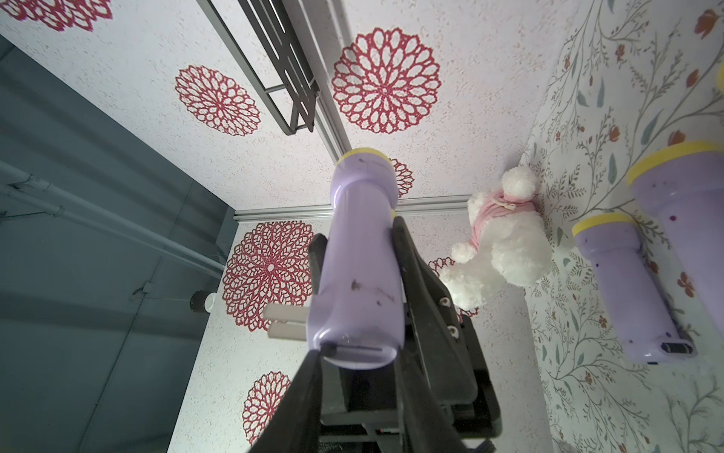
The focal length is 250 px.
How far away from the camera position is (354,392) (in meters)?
0.12

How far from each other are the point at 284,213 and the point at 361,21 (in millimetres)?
654

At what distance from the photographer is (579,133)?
331 millimetres

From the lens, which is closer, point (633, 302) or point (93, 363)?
point (633, 302)

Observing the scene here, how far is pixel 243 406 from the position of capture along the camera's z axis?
2.298 feet

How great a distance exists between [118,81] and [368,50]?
517mm

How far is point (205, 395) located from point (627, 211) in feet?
3.27

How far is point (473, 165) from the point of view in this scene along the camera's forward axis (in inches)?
25.10

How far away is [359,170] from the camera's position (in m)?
0.15

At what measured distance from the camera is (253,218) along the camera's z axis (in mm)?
969

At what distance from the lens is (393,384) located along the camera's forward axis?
0.12m

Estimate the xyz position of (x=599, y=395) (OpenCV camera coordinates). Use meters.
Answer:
(0.299, 0.201, 0.314)

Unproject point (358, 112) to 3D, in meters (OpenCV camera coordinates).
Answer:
(0.000, -0.217, 0.536)

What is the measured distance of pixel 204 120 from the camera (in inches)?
23.25

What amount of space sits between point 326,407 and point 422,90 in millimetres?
500

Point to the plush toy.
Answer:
(506,251)

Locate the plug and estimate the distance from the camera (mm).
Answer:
(357,348), 87 mm

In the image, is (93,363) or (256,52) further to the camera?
(93,363)

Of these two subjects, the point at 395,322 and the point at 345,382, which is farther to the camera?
the point at 345,382
